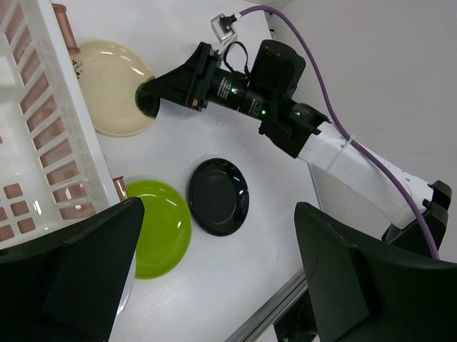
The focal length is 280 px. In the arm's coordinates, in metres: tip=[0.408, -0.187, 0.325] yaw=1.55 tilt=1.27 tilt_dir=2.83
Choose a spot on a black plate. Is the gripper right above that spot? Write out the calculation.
Black plate: pixel (218, 196)
Where the gripper would land: (67, 230)
Offset right in the picture ≈ 0.253 m
Offset up in the picture ≈ 0.080 m
Picture right, in the arm's axes = (cos(yaw), sin(yaw)) = (cos(1.55), sin(1.55)) = (0.021, 1.000)
Picture up, in the arm's axes = (-sin(yaw), cos(yaw)) = (-1.000, 0.021)
Move = offset right × picture right + offset up × picture up = 0.253 × (0.021, 1.000) + 0.080 × (-1.000, 0.021) = (-0.075, 0.255) m
Goal = tip + move = (0.408, -0.187) + (-0.075, 0.255) = (0.333, 0.068) m
Length of the move = √((-0.075)² + 0.255²) = 0.266 m
Lined up (within 0.02 m)? 0.266 ≥ 0.02, so no
